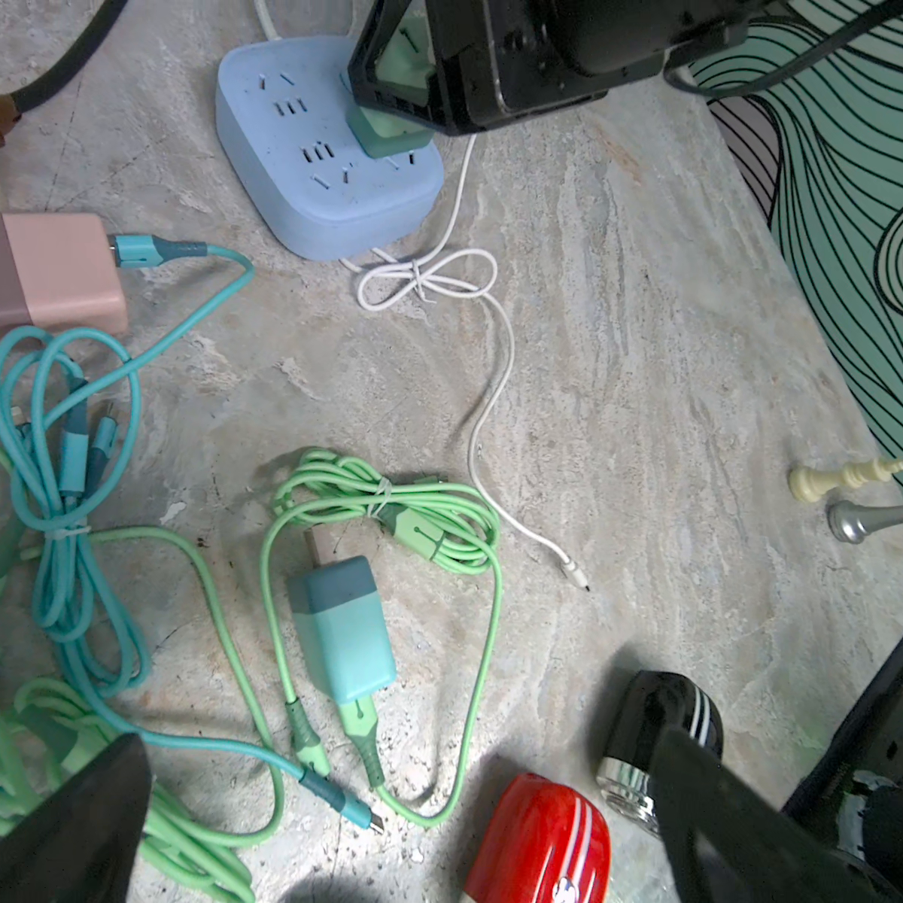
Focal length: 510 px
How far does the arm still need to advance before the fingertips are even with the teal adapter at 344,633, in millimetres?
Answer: 75
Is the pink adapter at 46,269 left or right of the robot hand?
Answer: left
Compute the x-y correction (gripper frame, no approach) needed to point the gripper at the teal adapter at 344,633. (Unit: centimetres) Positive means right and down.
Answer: -2.0, 4.7
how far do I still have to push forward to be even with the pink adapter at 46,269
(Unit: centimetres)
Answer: 13.3
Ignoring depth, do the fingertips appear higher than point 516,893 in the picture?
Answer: yes
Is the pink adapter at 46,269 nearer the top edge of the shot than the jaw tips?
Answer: yes
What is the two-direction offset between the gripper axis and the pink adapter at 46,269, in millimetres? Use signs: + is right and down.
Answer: -130, -63
